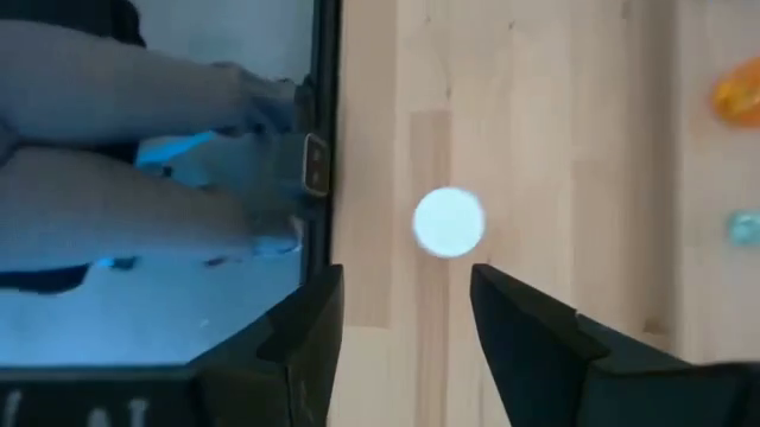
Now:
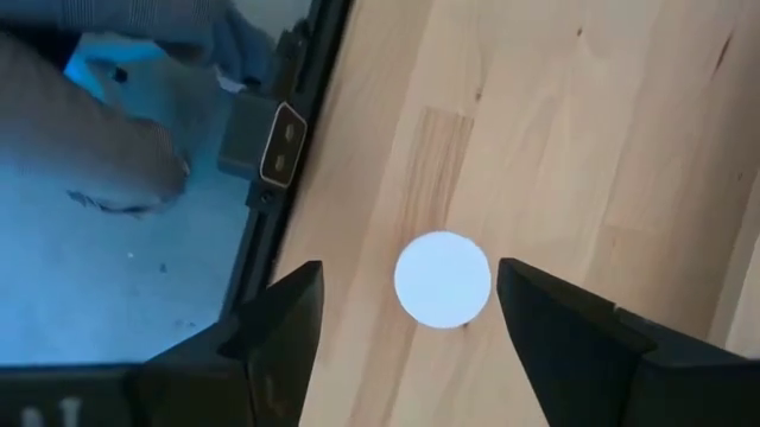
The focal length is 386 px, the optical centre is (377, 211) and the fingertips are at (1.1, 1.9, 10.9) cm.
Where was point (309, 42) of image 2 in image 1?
[315, 90]
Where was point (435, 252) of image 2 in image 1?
[445, 205]
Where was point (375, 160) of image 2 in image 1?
[385, 160]
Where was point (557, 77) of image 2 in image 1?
[504, 63]
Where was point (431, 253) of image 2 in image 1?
[443, 206]
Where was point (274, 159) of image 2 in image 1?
[312, 175]
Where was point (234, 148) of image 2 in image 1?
[283, 171]
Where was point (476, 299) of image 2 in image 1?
[478, 227]
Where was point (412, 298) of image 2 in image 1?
[434, 239]
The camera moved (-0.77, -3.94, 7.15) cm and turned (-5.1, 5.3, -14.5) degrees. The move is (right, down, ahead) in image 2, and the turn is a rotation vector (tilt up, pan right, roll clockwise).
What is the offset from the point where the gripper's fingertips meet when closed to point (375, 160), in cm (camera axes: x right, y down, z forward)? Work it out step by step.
Match in image 1: (385, 160)
Lens distortion: small
Corrected for the turn = (385, 160) rotated by (5.1, -5.3, 14.5) degrees = (367, 124)
Parallax in y = 124 - 160 = -36 px
Pixels from centre = 124 - 211 = -87 px
Depth = (focal length · move down - pixels from centre · move ahead) / parallax = (386 · (-3.94) - (-87) · 7.15) / (-36) = (-1520.84 - (-622.05)) / (-36) = -898.79 / (-36) = 25.0 cm
Right of the camera = (x - centre x) · depth / focal length = (375 - 377) · 25.0 / 386 = -0.1 cm
Down from the camera = (y - centre y) · depth / focal length = (160 - 211) · 25.0 / 386 = -3.3 cm
From the fingertips = (right, down, depth) - fingertips = (-0.1, -3.3, 25.0) - (1.1, 1.9, 10.9) = (-1.2, -5.2, 14.1) cm
Would closing now pinch that exact spot? no
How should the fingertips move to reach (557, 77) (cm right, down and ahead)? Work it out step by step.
Match in image 1: (504, 63)
Lens distortion: small
Corrected for the turn = (504, 63) rotated by (5.1, -5.3, 14.5) degrees = (507, 61)
Parallax in x = 507 - 557 = -50 px
Pixels from centre = 507 - 377 = 130 px
Depth = (focal length · move right - pixels from centre · move ahead) / parallax = (386 · (-0.77) - 130 · 7.15) / (-50) = (-297.22 - 929.5) / (-50) = -1226.72 / (-50) = 24.5 cm
Right of the camera = (x - centre x) · depth / focal length = (557 - 377) · 24.5 / 386 = 11.4 cm
Down from the camera = (y - centre y) · depth / focal length = (77 - 211) · 24.5 / 386 = -8.5 cm
From the fingertips = (right, down, depth) - fingertips = (11.4, -8.5, 24.5) - (1.1, 1.9, 10.9) = (10.3, -10.4, 13.6) cm
Would closing now pinch that exact spot? no
